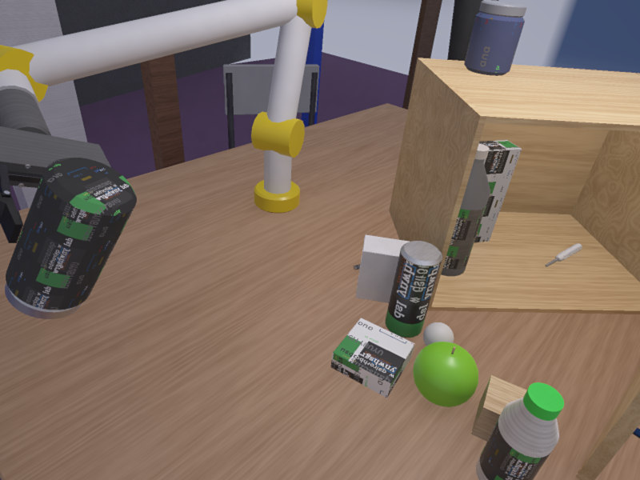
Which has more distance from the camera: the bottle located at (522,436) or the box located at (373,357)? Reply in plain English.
Of the box located at (373,357) and the bottle located at (522,436), the one sitting further away is the box.

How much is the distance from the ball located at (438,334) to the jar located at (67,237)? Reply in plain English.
As the crow flies, the ball located at (438,334) to the jar located at (67,237) is 43.8 cm.

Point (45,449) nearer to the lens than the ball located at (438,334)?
Yes.

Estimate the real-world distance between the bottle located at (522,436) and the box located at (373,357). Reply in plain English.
Measured point to point, the bottle located at (522,436) and the box located at (373,357) are 19.3 cm apart.

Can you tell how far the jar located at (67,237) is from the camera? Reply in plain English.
The distance from the camera to the jar located at (67,237) is 37.8 cm.

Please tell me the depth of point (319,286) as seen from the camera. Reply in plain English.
The camera's distance to point (319,286) comes out to 69.2 cm.

